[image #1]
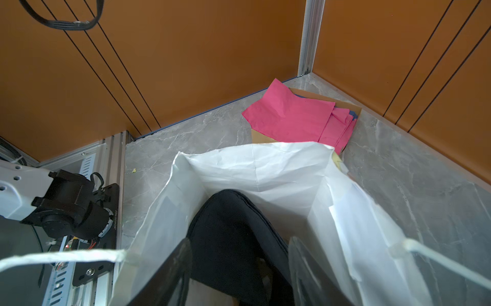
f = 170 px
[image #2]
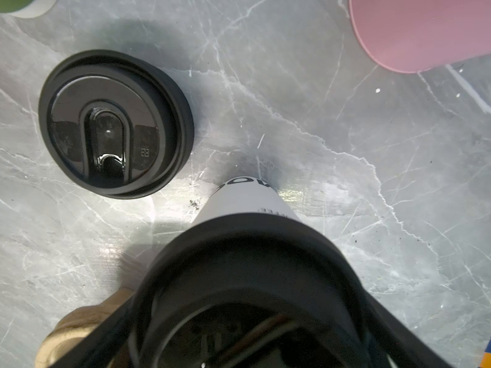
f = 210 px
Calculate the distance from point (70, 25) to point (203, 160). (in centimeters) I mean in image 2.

12.3 cm

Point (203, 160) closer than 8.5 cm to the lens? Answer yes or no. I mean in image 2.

No

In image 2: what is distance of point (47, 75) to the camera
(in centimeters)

15.1 cm

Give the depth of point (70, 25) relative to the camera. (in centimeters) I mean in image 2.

14.4 cm

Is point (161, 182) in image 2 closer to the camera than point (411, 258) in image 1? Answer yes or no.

No

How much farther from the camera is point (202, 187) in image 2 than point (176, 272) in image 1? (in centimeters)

10.4 cm

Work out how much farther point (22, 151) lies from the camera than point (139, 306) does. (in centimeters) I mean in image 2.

9.4 cm

